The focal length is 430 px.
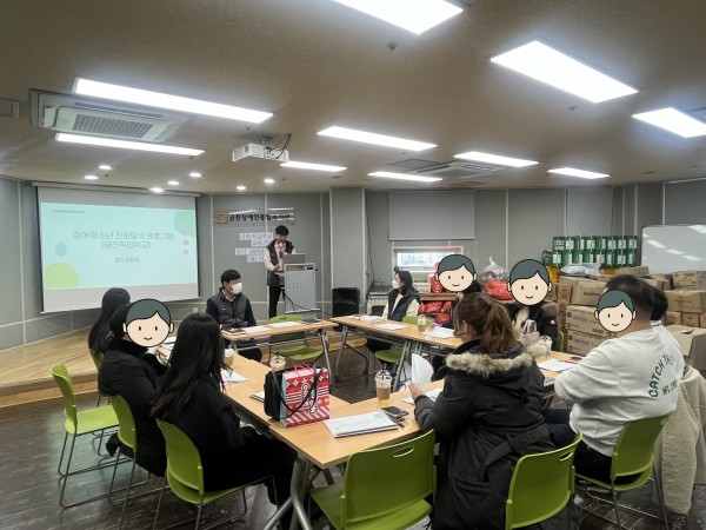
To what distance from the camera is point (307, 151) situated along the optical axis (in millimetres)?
4785

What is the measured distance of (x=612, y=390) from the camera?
202cm

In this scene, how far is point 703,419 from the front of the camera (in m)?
2.48

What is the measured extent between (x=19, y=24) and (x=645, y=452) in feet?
12.0

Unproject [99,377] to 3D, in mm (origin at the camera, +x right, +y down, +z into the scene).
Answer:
(-1418, 628, 2406)

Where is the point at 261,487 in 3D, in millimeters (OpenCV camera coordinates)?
(-624, 1518, 2945)

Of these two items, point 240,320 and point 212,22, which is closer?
point 212,22

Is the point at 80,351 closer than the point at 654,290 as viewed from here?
No

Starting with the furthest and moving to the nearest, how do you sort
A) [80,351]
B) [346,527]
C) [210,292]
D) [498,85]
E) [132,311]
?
[210,292] → [80,351] → [498,85] → [132,311] → [346,527]

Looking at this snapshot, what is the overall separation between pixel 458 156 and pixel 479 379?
13.0 feet

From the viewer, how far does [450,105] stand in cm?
332

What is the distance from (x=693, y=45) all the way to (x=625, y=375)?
187 centimetres

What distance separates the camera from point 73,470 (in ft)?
10.5

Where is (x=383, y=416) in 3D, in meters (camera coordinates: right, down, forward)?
(0.15, 0.74, 2.12)

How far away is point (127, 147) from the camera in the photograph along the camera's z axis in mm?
4434

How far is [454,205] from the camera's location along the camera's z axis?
817cm

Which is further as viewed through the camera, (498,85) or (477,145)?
(477,145)

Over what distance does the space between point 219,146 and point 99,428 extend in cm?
282

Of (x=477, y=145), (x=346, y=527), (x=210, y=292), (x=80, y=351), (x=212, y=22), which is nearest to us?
(x=346, y=527)

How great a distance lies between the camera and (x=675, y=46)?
239 cm

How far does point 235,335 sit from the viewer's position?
418 cm

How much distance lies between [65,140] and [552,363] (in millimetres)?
4676

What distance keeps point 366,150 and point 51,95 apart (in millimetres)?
2880
